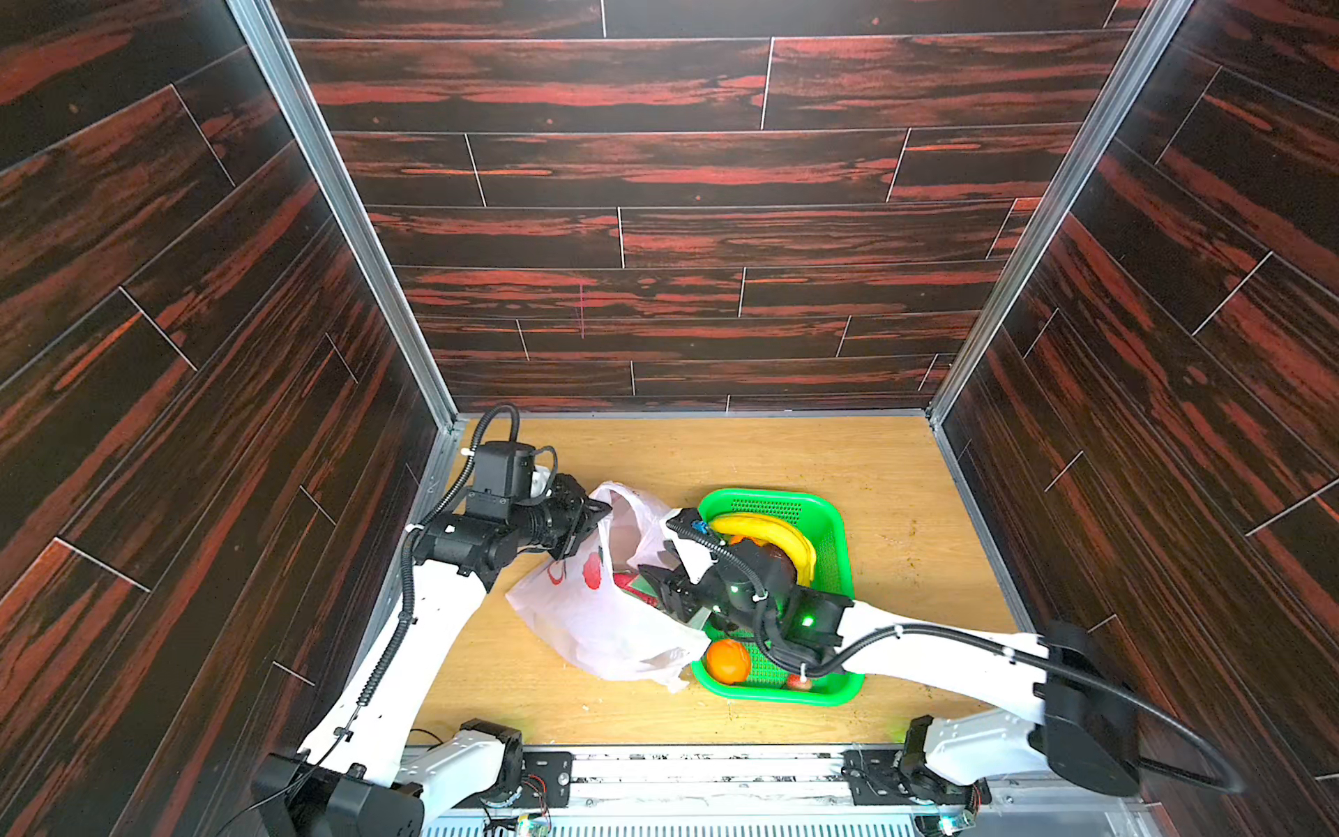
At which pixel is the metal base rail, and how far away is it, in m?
(627, 791), 0.754 m
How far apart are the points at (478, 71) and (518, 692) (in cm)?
93.5
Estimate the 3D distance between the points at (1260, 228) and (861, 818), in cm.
87.3
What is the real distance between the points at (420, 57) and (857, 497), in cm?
103.1
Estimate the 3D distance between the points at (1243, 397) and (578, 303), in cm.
96.4
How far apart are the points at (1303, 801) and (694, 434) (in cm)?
98.5
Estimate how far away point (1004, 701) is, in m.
0.454
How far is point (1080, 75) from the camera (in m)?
0.729
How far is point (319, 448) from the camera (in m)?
0.814
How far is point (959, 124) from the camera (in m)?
0.769
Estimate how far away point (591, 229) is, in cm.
89.0
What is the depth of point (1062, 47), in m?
0.704
